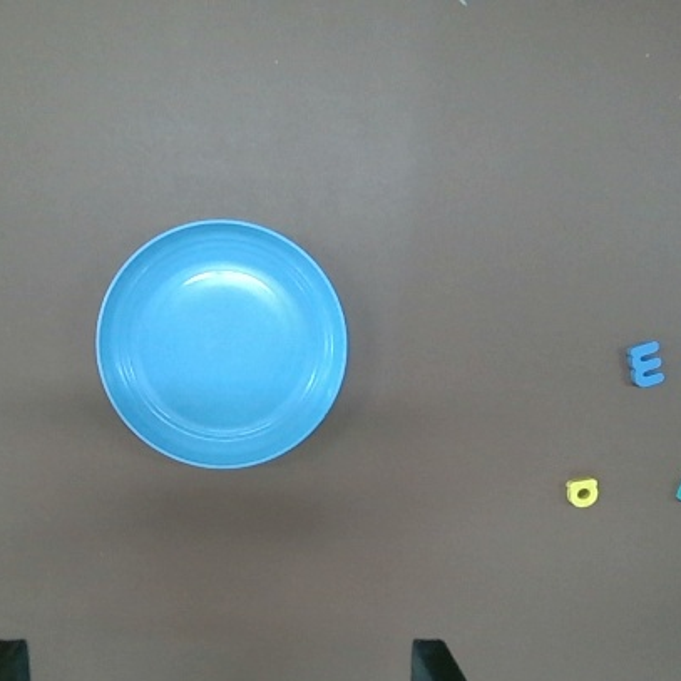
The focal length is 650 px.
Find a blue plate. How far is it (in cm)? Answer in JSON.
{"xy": [221, 327], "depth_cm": 52.4}
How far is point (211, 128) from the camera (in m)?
0.499
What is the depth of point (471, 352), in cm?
54.1
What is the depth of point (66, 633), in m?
0.588
